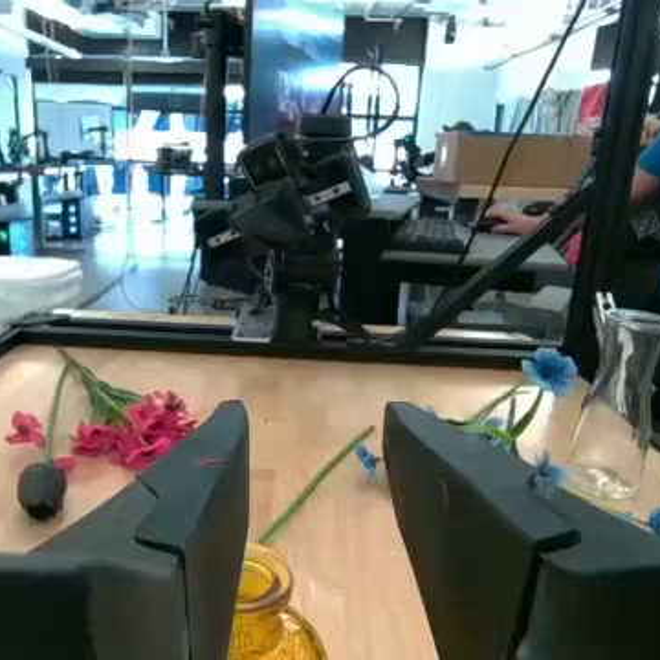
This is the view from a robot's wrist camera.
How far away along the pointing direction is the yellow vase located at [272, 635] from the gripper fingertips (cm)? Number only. 4.3
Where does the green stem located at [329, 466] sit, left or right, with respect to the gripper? right
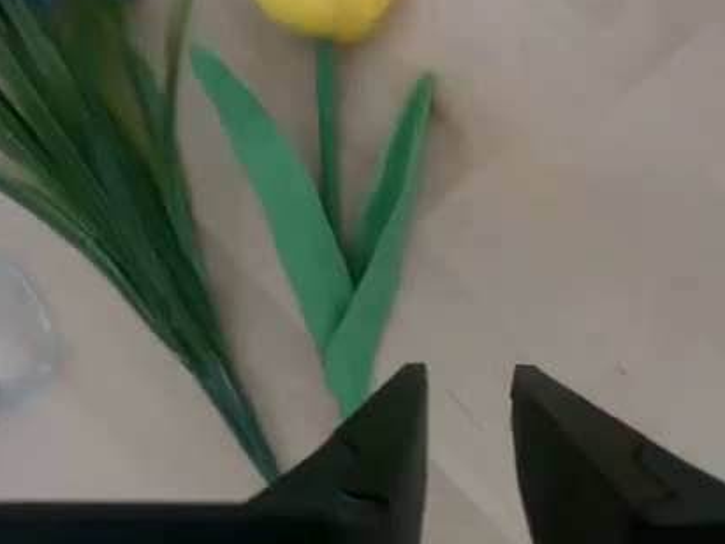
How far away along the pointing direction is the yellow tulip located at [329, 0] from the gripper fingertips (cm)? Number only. 4.3
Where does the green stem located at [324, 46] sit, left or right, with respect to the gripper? left
